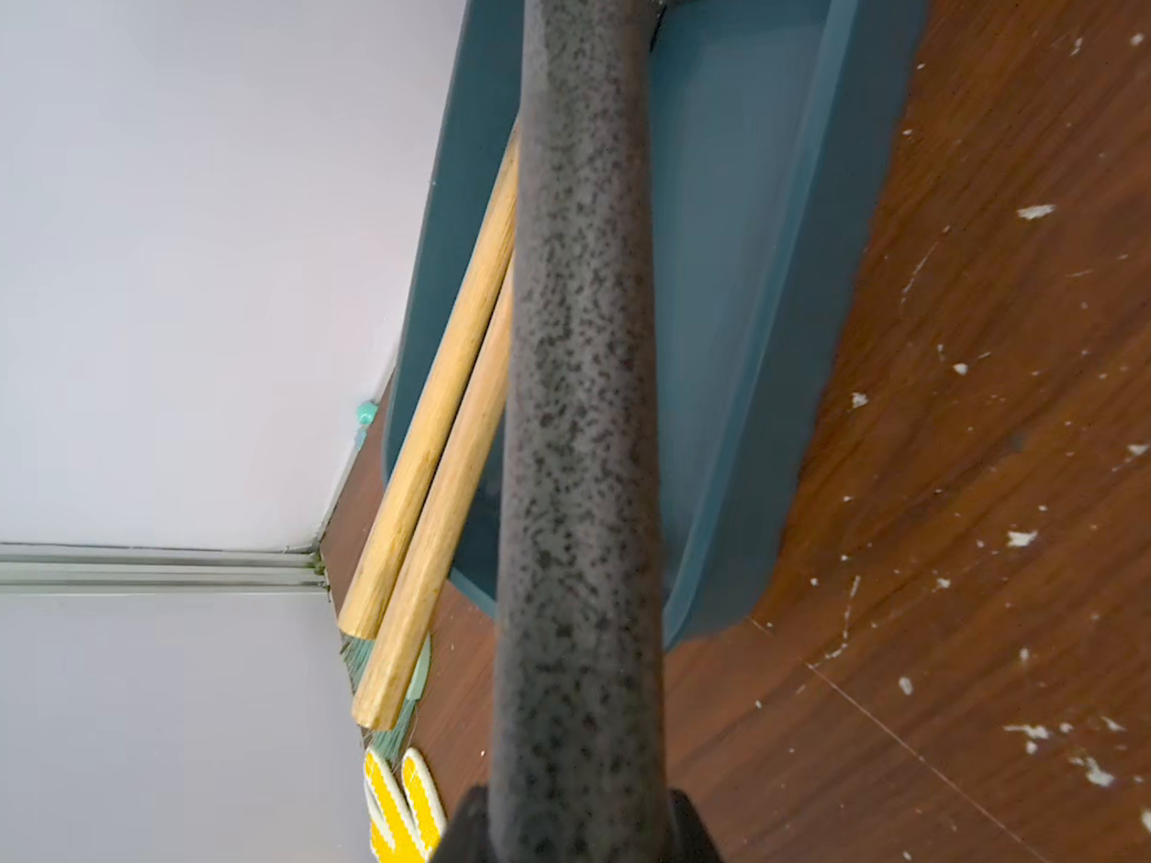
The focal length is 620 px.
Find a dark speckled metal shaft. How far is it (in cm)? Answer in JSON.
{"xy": [575, 791], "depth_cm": 6.2}
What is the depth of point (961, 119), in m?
0.205
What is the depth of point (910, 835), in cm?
18.9
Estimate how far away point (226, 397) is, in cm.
54.7
